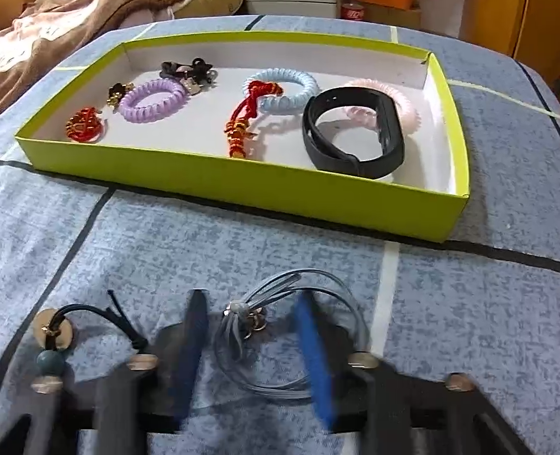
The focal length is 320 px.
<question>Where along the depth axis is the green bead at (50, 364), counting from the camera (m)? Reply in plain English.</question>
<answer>The depth is 0.10 m.</answer>
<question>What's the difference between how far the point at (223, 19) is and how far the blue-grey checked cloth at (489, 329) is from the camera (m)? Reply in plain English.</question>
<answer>About 0.22 m.</answer>
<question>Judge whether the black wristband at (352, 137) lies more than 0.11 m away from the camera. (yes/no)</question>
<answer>yes</answer>
